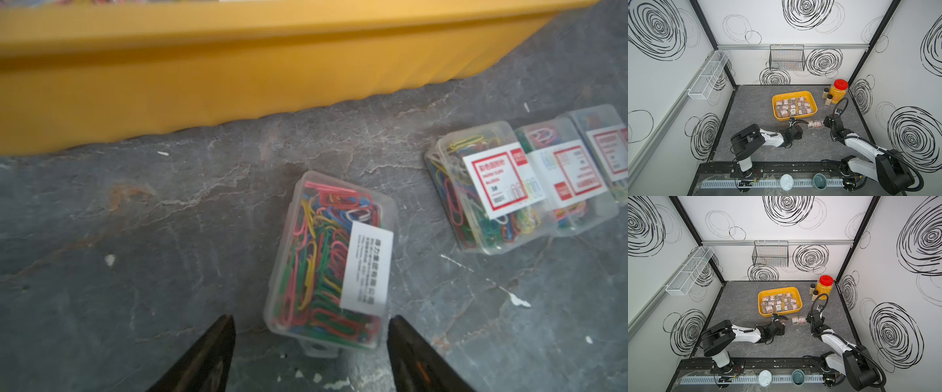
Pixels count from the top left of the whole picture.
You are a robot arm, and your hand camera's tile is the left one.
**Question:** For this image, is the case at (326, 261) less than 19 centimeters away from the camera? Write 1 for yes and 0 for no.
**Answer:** 1

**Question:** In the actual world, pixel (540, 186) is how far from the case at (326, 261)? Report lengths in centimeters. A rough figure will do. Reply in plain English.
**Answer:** approx 14 centimeters

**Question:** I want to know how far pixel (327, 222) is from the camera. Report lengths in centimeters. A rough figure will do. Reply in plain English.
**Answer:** 10 centimeters, roughly.

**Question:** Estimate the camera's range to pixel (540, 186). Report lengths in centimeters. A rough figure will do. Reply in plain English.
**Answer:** I'd estimate 13 centimeters.

